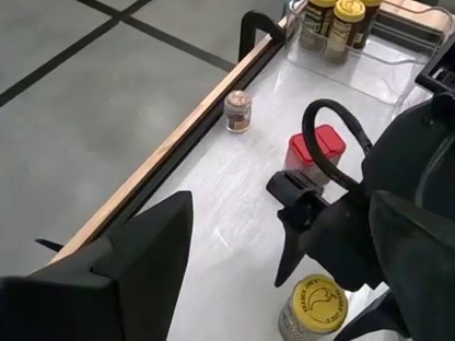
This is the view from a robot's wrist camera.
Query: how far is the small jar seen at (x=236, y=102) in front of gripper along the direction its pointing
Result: 0.410 meters
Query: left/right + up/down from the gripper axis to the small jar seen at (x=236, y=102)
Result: 0.035 meters to the left, 0.059 meters down
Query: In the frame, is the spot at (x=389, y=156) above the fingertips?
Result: yes
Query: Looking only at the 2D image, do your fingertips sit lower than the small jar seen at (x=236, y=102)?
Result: yes
